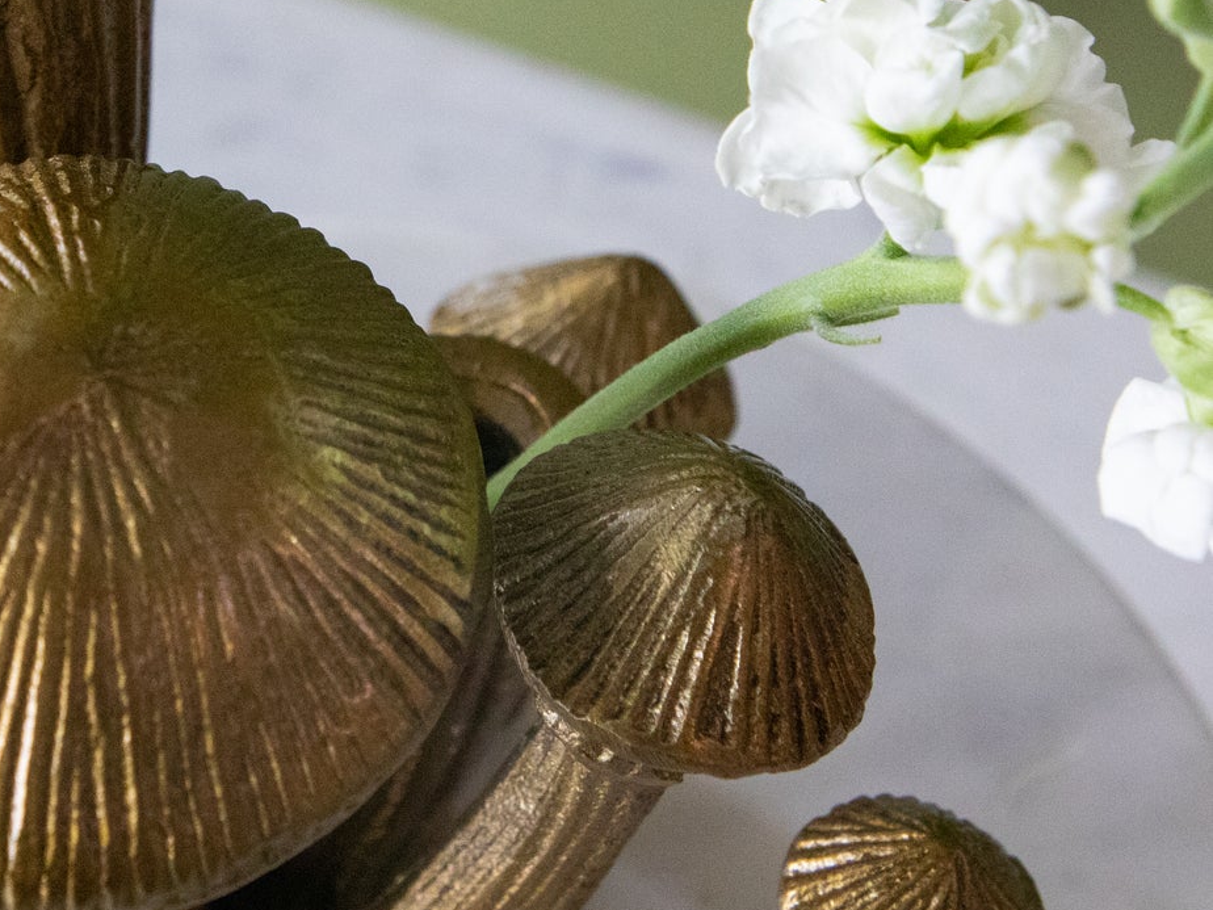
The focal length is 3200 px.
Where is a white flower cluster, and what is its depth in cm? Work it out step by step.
Position in the image: (941, 126)
Endpoints: (748, 16), (1127, 233)
Apparent size = √((1127 - 748)² + (233 - 16)²) = 437 px
Real size ≈ 4.1 cm
Depth = focal length · real size / apparent size = 3200 · 4.1 / 437 = 30.0 cm
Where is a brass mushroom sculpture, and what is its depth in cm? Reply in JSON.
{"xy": [58, 549], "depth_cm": 29.7}
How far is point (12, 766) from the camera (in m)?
0.30
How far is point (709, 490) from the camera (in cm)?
31.8
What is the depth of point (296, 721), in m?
0.30
